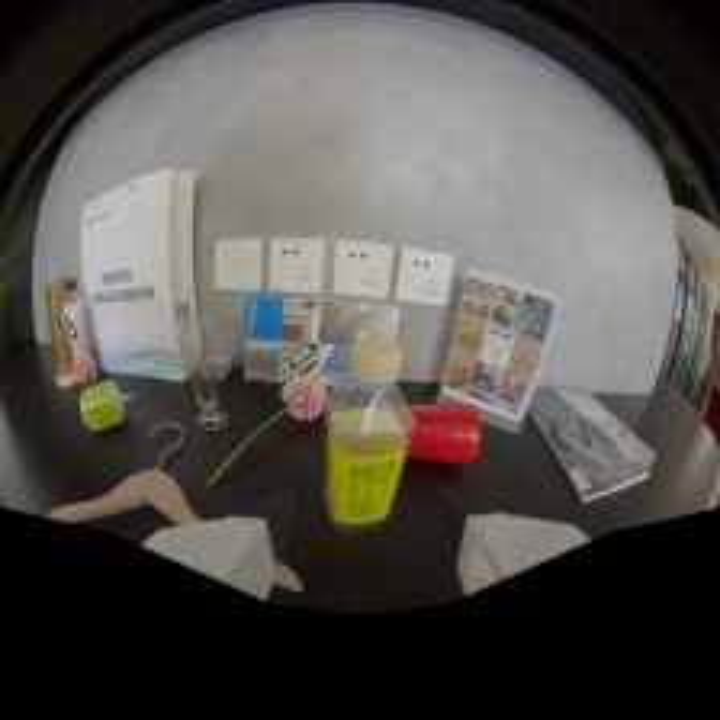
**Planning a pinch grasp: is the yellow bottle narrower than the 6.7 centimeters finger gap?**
Yep.

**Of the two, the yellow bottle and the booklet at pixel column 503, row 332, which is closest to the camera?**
The yellow bottle.

